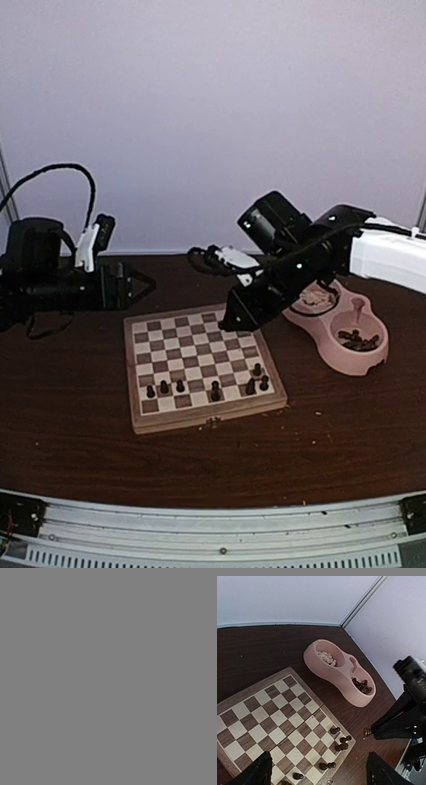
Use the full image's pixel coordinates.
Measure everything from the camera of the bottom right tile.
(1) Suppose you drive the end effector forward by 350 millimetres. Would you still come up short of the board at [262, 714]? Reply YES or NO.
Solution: NO.
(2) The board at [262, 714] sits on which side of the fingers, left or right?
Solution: Left.
